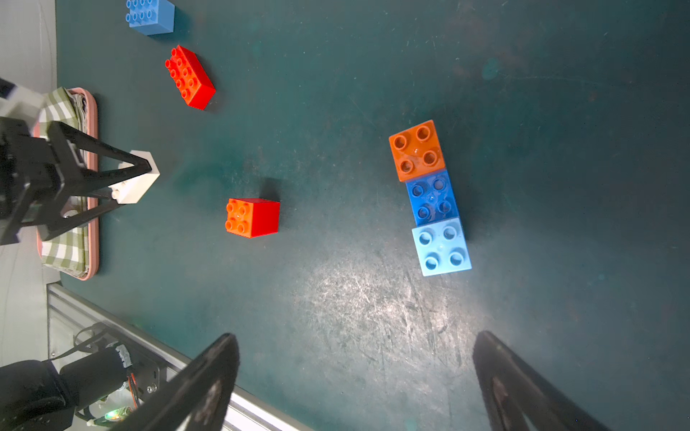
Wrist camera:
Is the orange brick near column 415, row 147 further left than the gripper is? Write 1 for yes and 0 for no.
0
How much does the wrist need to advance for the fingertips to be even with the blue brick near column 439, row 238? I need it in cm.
7.7
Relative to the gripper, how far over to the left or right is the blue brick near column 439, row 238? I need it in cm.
right 6.1
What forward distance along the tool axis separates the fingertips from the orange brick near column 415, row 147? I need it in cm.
10.6
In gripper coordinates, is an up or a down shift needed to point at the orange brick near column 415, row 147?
up
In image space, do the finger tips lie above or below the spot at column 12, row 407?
above
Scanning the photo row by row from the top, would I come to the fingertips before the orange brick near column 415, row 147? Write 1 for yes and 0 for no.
0
